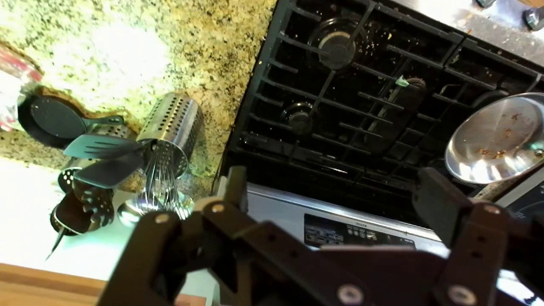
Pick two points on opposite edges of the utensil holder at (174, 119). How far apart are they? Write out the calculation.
Physical span ≈ 11.6 cm
Edge pixels: (147, 119), (195, 144)
Span in the image = √((195 − 147)² + (144 − 119)²) = 54 px
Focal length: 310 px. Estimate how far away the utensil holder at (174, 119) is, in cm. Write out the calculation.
Distance from the camera = focal length × physical span / span in the image = 310 × 11.6 / 54 = 66.6 cm
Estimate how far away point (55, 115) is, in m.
0.791
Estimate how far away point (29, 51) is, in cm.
69.8
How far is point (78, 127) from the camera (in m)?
0.808
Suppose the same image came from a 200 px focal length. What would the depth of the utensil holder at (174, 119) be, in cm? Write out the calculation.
Distance from the camera = focal length × physical span / span in the image = 200 × 11.6 / 54 = 43.0 cm
